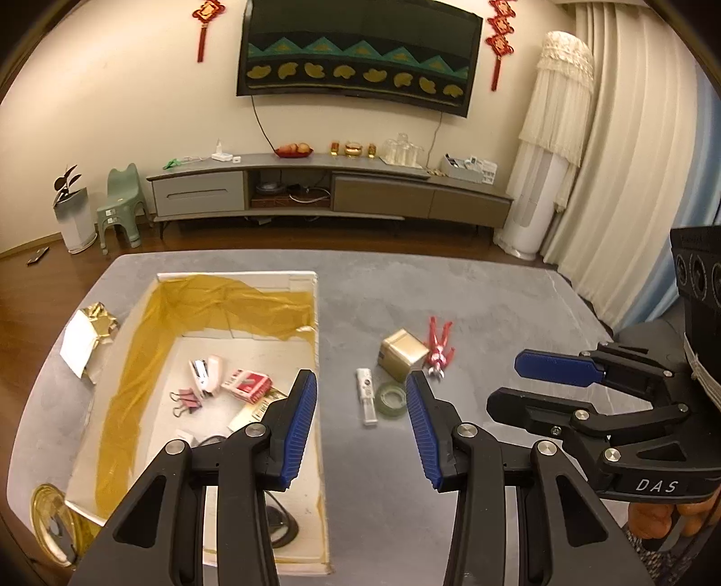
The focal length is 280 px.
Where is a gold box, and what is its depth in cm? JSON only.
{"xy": [401, 353], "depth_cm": 34.8}
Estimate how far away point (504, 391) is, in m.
0.115
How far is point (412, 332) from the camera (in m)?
0.444
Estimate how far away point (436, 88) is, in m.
1.253
